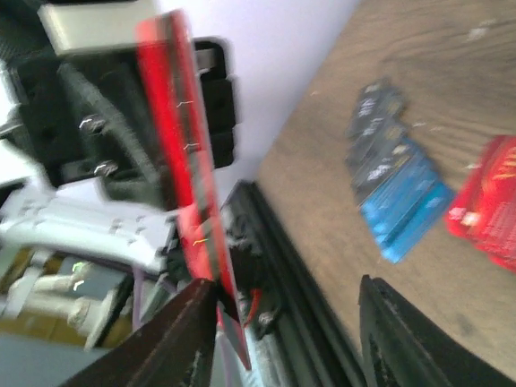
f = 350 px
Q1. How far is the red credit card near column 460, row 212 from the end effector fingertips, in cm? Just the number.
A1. 24.5

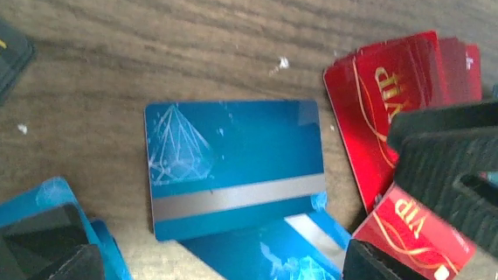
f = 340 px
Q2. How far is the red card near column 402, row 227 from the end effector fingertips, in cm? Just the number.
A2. 13.2

